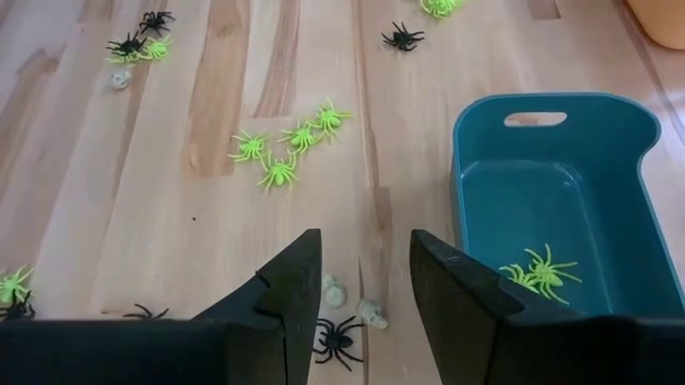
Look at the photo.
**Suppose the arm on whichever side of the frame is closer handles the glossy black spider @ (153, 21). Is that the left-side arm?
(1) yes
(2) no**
1

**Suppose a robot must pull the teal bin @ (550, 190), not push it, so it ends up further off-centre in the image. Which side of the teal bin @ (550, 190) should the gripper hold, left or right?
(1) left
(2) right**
2

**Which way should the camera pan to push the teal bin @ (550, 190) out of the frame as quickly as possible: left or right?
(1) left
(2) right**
1

